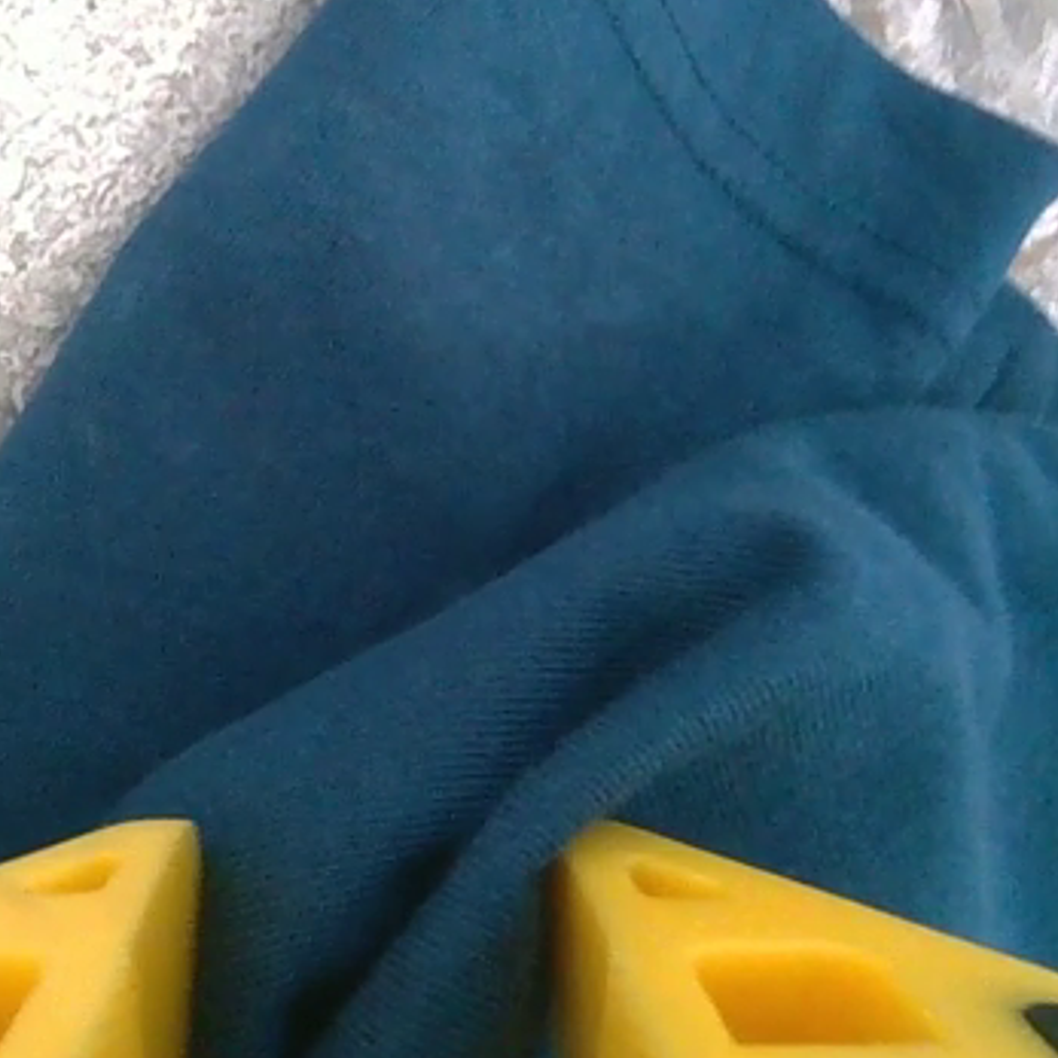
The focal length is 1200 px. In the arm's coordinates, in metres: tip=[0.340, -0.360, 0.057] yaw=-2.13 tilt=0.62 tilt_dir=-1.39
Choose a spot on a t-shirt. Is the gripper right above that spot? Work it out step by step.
T-shirt: pixel (583, 376)
Going straight down, the gripper lands at: (370, 888)
Offset right in the picture: about 0.041 m
Offset up in the picture: about 0.040 m
Picture right, in the arm's axes = (cos(yaw), sin(yaw)) = (cos(-2.13), sin(-2.13)) = (-0.531, -0.848)
Picture up, in the arm's axes = (-sin(yaw), cos(yaw)) = (0.848, -0.531)
Move = offset right * picture right + offset up * picture up = 0.041 * (-0.531, -0.848) + 0.040 * (0.848, -0.531) = (0.012, -0.056) m
New position = tip + move = (0.340, -0.360) + (0.012, -0.056) = (0.352, -0.416) m
Distance to move = sqrt(0.012^2 + (-0.056)^2) = 0.057 m
Lined up (within 0.02 m)? 0.057 >= 0.02, so no
